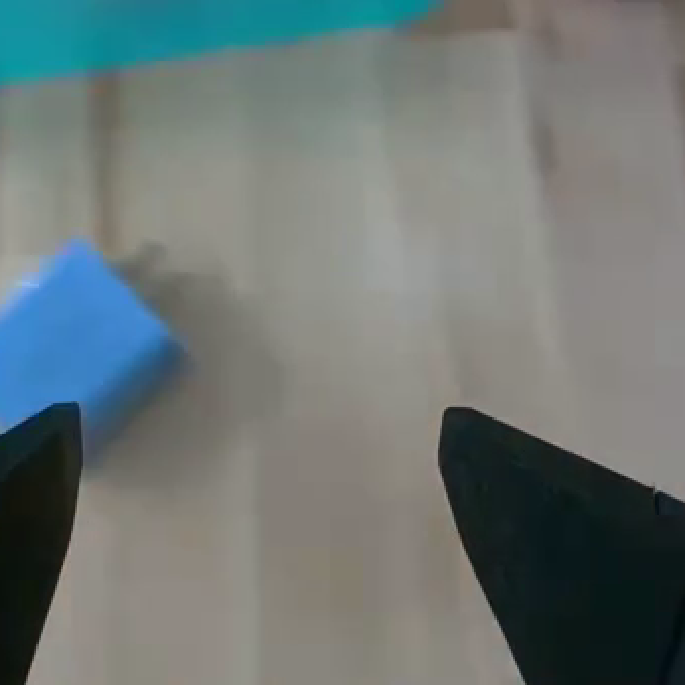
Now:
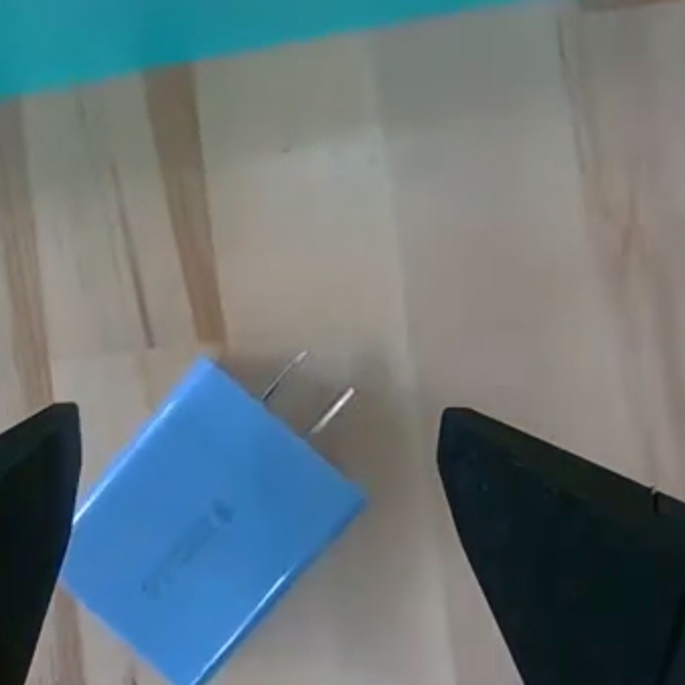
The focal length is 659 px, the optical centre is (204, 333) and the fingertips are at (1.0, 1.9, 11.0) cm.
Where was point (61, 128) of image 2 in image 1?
[31, 112]
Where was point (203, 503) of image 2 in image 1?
[63, 333]
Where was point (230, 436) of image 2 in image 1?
[91, 294]
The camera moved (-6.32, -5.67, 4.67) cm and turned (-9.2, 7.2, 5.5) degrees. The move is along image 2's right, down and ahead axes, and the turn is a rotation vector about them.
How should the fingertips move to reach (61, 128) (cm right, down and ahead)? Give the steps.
In image 1: (31, 112)
Lens distortion: small
Corrected for the turn = (31, 112) rotated by (9.2, -7.2, -5.5) degrees = (-106, -3)
Parallax in x = -106 - 61 = -167 px
Pixels from centre = -106 - 204 = -310 px
Depth = (focal length · move right - pixels from centre · move ahead) / parallax = (659 · (-6.32) - (-310) · 4.67) / (-167) = (-4164.88 - (-1447.7)) / (-167) = -2717.18 / (-167) = 16.3 cm
Right of the camera = (x - centre x) · depth / focal length = (61 - 204) · 16.3 / 659 = -3.5 cm
Down from the camera = (y - centre y) · depth / focal length = (128 - 333) · 16.3 / 659 = -5.1 cm
From the fingertips = (right, down, depth) - fingertips = (-3.5, -5.1, 16.3) - (1.0, 1.9, 11.0) = (-4.5, -7.0, 5.3) cm
Between the fingers? no
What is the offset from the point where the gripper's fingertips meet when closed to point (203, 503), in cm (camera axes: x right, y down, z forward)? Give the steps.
In image 1: (63, 333)
Lens distortion: small
Corrected for the turn = (63, 333) rotated by (9.2, -7.2, -5.5) degrees = (-33, 243)
Parallax in y = 243 - 503 = -260 px
Pixels from centre = 243 - 333 = -90 px
Depth = (focal length · move down - pixels from centre · move ahead) / parallax = (659 · (-5.67) - (-90) · 4.67) / (-260) = (-3736.53 - (-420.3)) / (-260) = -3316.23 / (-260) = 12.8 cm
Right of the camera = (x - centre x) · depth / focal length = (203 - 204) · 12.8 / 659 = 0.0 cm
Down from the camera = (y - centre y) · depth / focal length = (503 - 333) · 12.8 / 659 = 3.3 cm
From the fingertips = (right, down, depth) - fingertips = (0.0, 3.3, 12.8) - (1.0, 1.9, 11.0) = (-1.0, 1.4, 1.8) cm
Between the fingers? no
